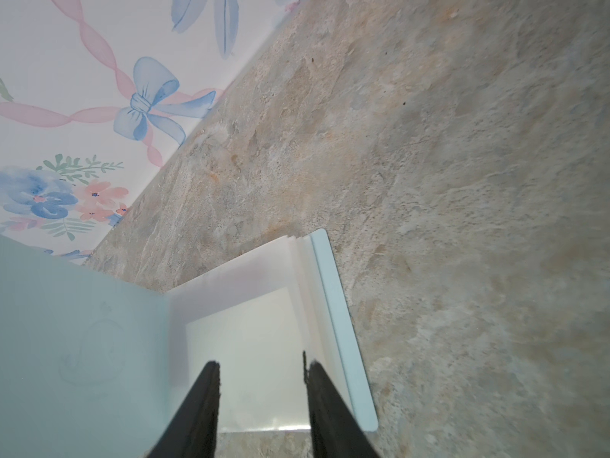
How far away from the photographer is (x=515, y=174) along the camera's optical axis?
7.22 inches

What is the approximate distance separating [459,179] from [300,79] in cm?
20.5

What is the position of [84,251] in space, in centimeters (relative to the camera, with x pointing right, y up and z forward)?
(-59.4, -5.6, 60.9)

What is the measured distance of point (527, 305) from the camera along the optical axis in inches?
6.63

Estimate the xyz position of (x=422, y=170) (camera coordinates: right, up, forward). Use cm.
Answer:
(8.8, 4.2, 21.3)

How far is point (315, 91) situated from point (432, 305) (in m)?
0.23

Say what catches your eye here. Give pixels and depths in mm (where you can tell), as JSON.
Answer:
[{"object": "clear sleeve pages", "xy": [242, 317]}, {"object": "flowered wall", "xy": [36, 119], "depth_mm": 331}, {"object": "cover", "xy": [56, 337]}]

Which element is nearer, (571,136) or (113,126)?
(571,136)

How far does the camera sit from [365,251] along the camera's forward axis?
0.22 metres

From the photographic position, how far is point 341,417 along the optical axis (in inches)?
2.69

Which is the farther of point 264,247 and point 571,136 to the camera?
point 264,247

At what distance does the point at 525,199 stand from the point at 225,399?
30.5cm

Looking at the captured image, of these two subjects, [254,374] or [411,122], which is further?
[254,374]

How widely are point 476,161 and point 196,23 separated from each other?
0.35 metres

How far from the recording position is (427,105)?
0.723 feet

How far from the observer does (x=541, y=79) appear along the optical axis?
0.613 ft

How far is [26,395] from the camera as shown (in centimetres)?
14.2

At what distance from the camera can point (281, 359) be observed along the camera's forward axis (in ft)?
0.80
